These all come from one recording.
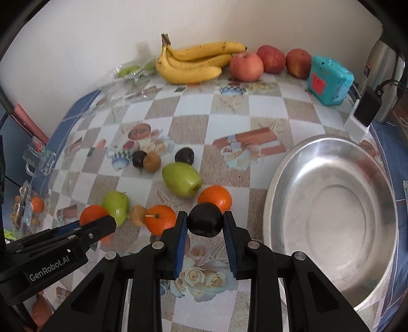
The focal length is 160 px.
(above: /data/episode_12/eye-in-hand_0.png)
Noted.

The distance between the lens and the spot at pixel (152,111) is 0.286 meters.
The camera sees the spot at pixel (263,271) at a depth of 0.058 meters.
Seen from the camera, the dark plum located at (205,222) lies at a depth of 0.114 meters.
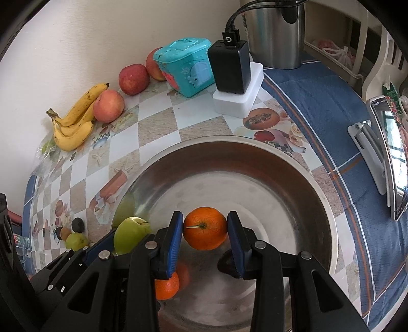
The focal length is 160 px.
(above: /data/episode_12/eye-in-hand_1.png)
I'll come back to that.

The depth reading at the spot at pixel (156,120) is 0.236 meters.
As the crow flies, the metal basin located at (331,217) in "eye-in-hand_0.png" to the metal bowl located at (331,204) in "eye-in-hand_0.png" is 0.017 meters.
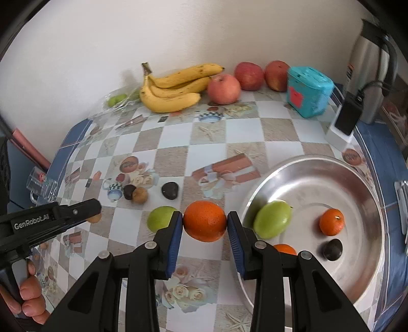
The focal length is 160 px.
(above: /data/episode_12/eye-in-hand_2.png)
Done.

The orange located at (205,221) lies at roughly 0.113 meters from the camera.
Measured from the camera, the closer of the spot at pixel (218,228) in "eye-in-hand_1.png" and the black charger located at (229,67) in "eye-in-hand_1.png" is the spot at pixel (218,228) in "eye-in-hand_1.png".
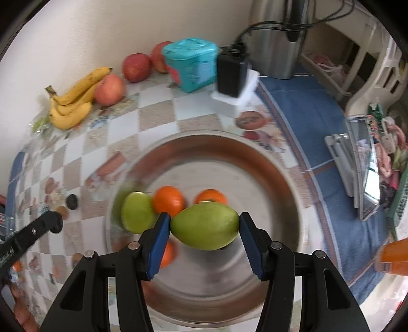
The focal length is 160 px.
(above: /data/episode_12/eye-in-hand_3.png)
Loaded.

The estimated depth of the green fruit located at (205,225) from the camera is 0.097 meters.
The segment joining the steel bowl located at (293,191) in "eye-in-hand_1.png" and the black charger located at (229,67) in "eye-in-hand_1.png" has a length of 0.147 meters.
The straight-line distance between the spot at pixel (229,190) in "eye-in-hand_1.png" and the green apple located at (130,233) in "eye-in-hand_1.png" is 0.110 meters.
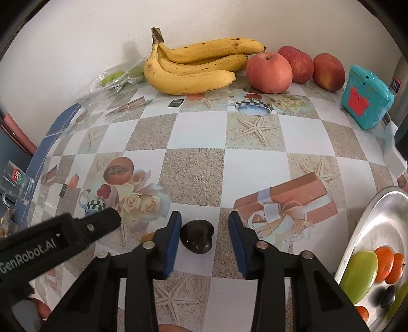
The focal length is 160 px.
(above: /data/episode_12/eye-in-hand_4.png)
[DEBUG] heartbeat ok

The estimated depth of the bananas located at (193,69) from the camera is 0.222 meters.
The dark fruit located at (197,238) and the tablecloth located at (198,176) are 0.064 meters apart.
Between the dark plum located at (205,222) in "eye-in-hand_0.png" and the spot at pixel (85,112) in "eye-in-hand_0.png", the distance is 0.558 meters.
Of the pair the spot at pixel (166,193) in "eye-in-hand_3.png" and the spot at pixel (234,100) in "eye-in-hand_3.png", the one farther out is the spot at pixel (234,100) in "eye-in-hand_3.png".
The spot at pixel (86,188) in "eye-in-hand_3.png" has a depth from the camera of 0.214 meters.
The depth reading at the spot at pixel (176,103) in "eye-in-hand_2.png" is 0.322 meters.
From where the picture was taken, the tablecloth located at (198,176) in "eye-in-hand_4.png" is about 0.152 meters away.
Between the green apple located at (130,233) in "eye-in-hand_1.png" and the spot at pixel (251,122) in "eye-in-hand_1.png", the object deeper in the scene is the spot at pixel (251,122) in "eye-in-hand_1.png".
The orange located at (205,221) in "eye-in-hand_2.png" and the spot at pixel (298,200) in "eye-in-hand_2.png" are 0.150 meters apart.
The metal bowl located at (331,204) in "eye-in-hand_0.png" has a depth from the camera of 0.150 meters.
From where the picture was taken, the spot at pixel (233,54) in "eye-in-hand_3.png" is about 0.149 meters away.
